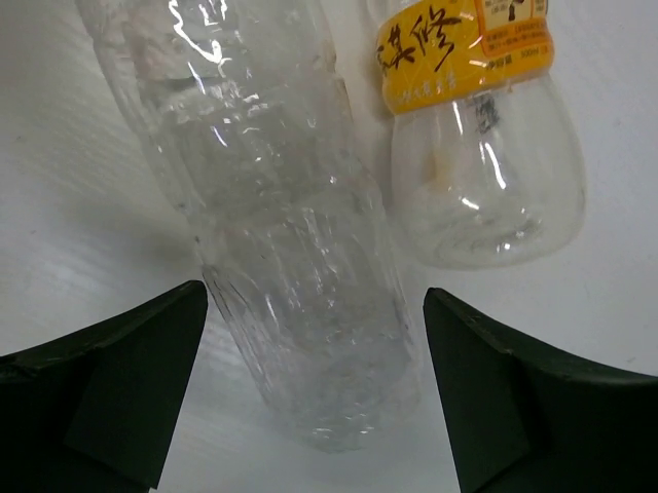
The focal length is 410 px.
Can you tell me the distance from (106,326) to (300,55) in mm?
115

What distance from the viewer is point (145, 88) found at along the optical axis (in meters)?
0.14

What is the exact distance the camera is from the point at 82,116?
5.54 inches

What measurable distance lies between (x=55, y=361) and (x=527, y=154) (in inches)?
7.92

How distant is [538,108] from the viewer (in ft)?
0.62

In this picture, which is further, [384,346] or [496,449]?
[384,346]

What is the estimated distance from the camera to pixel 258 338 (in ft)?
0.60

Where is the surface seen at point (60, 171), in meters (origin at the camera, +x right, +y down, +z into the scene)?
(-0.097, -0.029, 0.144)

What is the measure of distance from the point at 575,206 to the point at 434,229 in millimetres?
85

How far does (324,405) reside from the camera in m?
0.20

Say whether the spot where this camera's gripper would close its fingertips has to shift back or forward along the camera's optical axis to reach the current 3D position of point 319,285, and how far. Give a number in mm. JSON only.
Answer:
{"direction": "forward", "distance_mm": 28}

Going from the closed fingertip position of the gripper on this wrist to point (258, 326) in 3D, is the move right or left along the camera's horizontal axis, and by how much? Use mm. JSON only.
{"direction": "left", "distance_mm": 25}

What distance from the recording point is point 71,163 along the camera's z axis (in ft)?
0.47

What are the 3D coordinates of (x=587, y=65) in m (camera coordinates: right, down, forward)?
(0.123, -0.088, 0.189)

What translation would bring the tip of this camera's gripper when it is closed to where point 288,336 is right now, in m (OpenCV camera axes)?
(-0.012, 0.023, 0.034)

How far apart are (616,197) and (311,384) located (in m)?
0.19

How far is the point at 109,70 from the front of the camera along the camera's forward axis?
13.9cm

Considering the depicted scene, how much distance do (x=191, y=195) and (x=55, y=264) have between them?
0.190ft

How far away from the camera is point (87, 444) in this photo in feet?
0.26

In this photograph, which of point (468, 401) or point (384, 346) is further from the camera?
point (384, 346)

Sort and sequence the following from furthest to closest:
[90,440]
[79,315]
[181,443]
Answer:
[181,443]
[79,315]
[90,440]

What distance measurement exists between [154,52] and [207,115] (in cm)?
2.6

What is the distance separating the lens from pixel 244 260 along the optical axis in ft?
0.55

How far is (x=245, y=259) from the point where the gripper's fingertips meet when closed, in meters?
0.04

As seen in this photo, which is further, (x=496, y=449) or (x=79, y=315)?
(x=79, y=315)

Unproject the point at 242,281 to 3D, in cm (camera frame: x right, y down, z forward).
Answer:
(-3.6, 1.3, 17.0)

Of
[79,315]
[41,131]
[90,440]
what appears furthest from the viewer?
[79,315]
